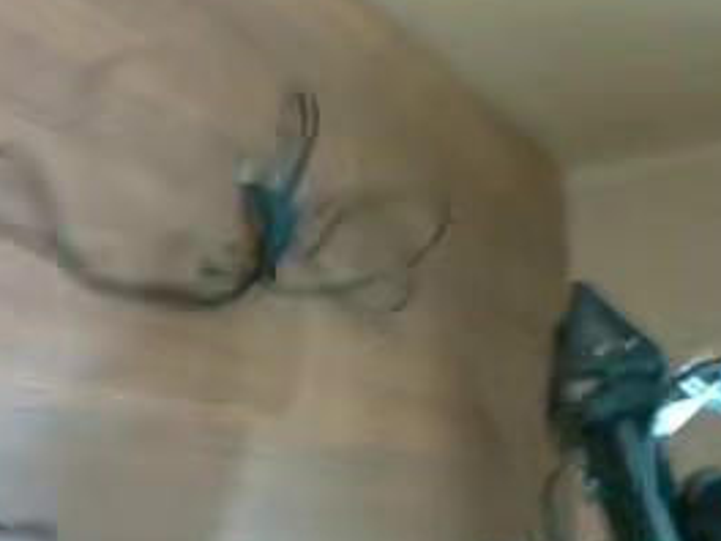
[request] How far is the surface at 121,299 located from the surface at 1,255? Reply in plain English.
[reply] That's roughly 7.7 centimeters.
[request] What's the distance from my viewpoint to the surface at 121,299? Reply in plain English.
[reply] I'd estimate 56.6 centimeters.
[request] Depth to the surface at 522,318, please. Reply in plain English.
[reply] It's roughly 98.7 centimeters from the lens.
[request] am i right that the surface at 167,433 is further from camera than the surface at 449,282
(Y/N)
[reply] N
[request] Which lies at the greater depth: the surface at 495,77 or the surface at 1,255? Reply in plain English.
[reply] It would be the surface at 495,77.
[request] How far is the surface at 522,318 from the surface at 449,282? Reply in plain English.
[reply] Close to 15.6 centimeters.
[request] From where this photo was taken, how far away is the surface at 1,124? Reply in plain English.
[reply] About 52.1 centimeters from the camera.
